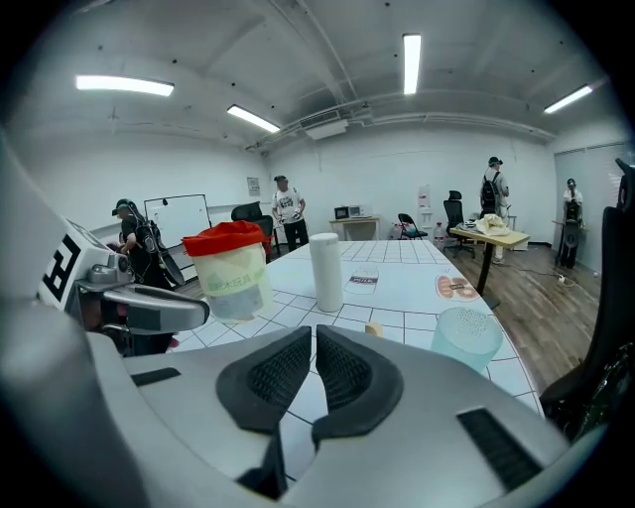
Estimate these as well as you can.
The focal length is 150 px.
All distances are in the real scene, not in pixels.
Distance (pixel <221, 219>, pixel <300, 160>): 2.66 m
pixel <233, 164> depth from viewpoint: 3.33 m
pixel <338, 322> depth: 0.29 m
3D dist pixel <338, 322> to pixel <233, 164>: 4.47 m
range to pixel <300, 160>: 3.89 m
